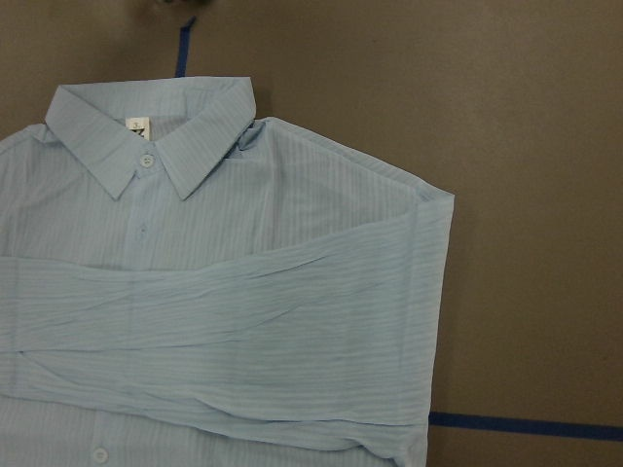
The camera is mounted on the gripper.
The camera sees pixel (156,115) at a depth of 0.429 m.
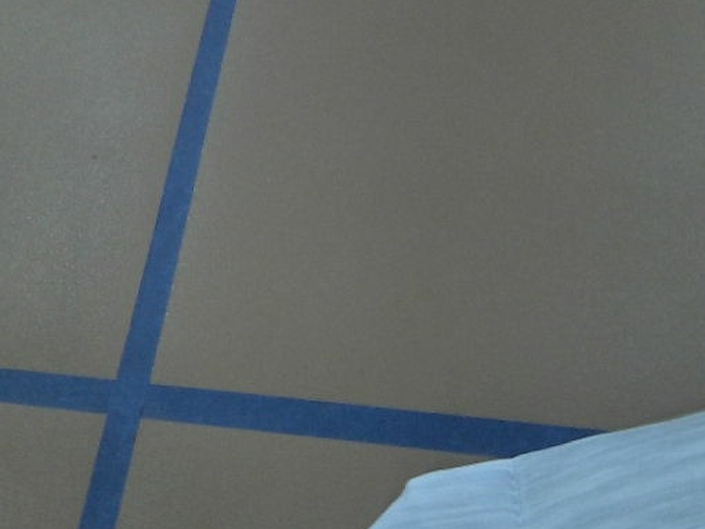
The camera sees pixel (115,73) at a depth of 0.229 m.
